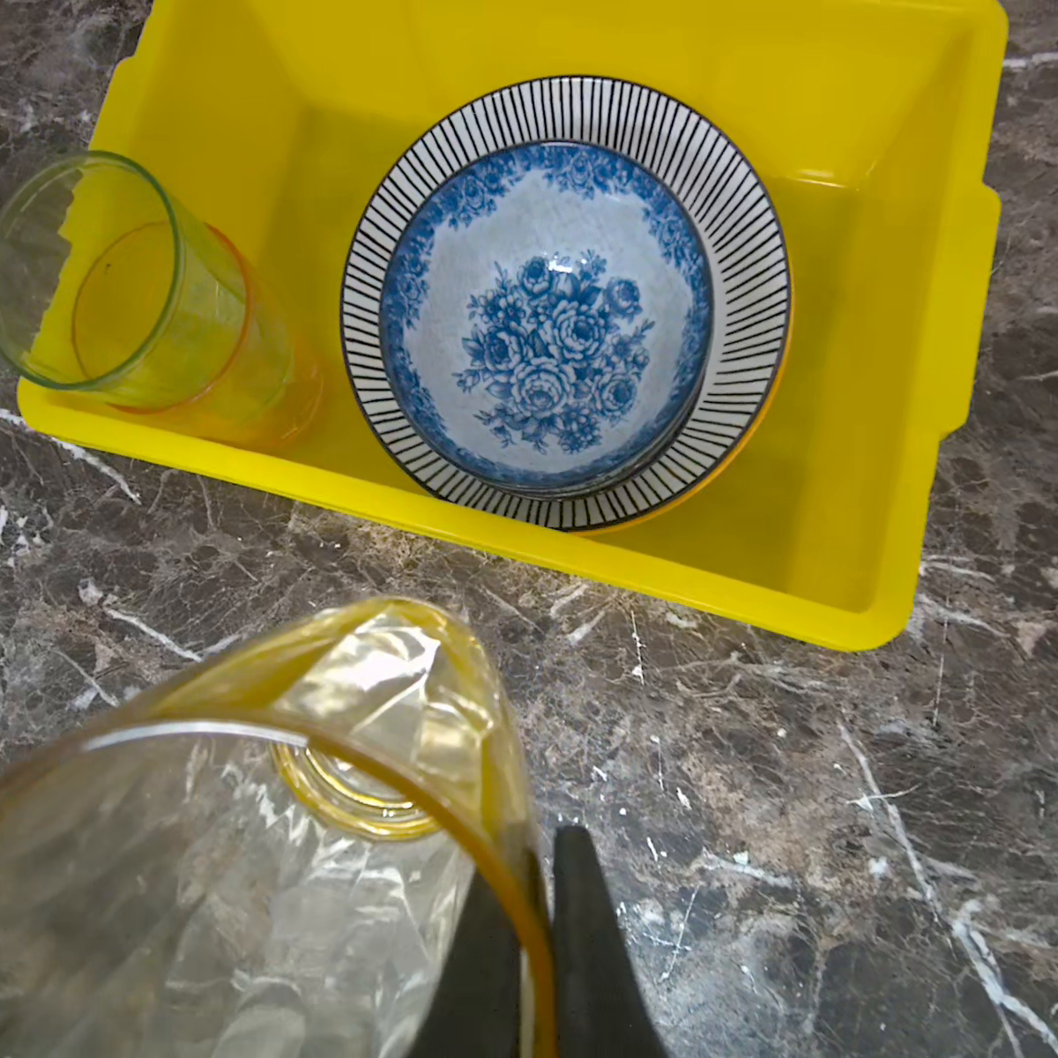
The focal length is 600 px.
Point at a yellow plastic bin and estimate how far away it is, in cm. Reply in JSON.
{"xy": [266, 100], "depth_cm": 33.5}
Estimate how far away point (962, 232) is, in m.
0.216
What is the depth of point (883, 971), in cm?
27.1
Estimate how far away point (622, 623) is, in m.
0.307
